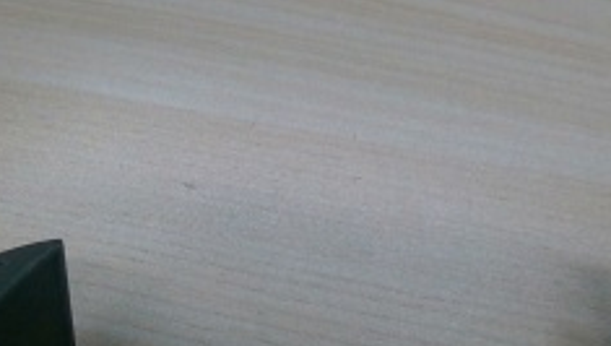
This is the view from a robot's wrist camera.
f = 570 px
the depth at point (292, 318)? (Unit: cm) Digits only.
13.2
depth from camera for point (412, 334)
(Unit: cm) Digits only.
13.0
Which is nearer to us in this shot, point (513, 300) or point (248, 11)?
point (513, 300)
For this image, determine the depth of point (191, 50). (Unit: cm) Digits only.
17.8
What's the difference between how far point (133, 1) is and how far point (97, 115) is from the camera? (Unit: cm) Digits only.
2.6
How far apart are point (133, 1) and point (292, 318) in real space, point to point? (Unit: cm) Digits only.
12.0
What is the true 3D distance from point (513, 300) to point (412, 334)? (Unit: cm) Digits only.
2.7
